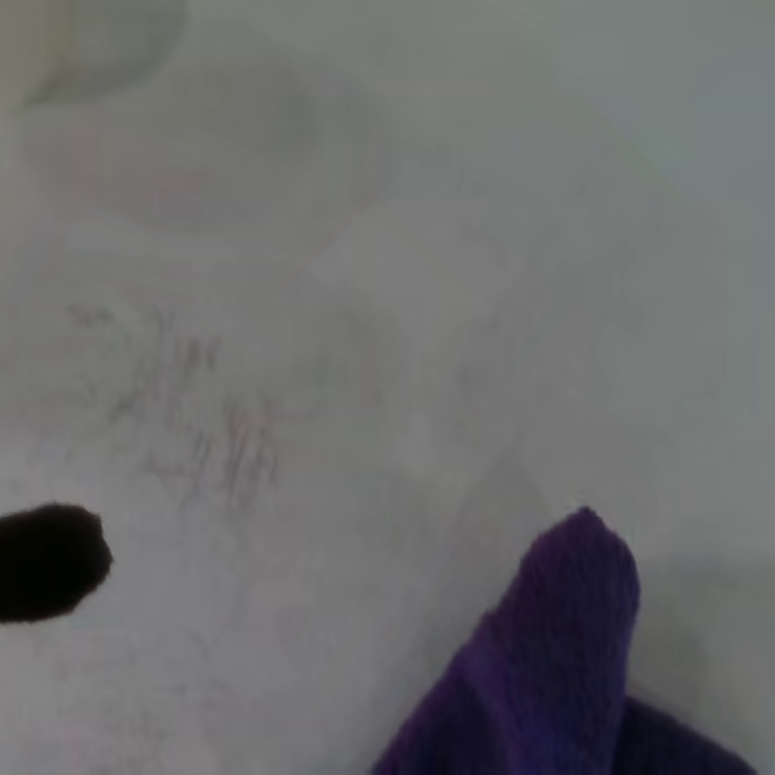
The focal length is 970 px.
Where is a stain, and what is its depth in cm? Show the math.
Position in the image: (20, 562)
Edges: (4, 516), (32, 622)
Size in pixels = √((32 - 4)² + (622 - 516)²) = 110 px
Real size ≈ 2.7 cm
Distance from the camera = focal length · real size / size in pixels = 970 · 2.7 / 110 = 23.8 cm
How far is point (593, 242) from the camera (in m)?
0.287
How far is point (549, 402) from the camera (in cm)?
26.5
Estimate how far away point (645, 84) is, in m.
0.313
